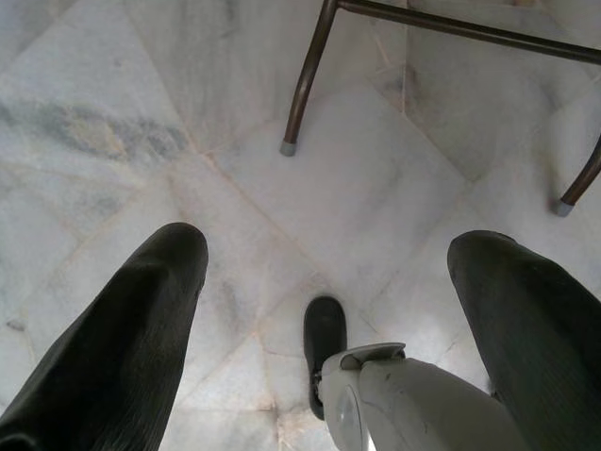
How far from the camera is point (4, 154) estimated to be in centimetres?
65.3

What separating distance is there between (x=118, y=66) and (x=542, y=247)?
78.7 centimetres

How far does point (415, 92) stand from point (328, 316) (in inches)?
15.85

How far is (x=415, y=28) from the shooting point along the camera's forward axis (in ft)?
2.154

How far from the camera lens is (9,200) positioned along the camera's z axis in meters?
0.648

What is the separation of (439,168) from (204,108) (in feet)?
1.346

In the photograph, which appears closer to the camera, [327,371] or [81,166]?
[327,371]

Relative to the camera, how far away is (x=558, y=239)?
2.101 ft

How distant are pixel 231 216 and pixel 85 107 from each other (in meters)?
0.316

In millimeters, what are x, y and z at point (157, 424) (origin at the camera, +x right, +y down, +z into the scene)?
(-27, 38, 73)

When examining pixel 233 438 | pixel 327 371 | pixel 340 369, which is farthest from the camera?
pixel 233 438

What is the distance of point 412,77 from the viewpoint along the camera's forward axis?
651 millimetres

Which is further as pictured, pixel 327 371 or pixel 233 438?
pixel 233 438

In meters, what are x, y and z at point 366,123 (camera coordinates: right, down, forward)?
(0.111, -0.173, 0.647)

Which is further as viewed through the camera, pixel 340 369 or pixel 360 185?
pixel 360 185

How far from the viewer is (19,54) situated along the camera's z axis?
0.662 meters

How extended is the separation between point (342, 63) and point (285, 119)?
5.42 inches

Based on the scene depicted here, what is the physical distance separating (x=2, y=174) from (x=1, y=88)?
0.489ft

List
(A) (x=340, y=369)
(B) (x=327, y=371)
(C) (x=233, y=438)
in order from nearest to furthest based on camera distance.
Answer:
(A) (x=340, y=369), (B) (x=327, y=371), (C) (x=233, y=438)

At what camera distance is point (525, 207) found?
0.643m

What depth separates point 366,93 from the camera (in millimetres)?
649

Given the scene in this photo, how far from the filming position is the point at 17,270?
64.4 centimetres

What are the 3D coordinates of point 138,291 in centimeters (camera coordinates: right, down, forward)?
(-3.0, 1.2, 7.1)
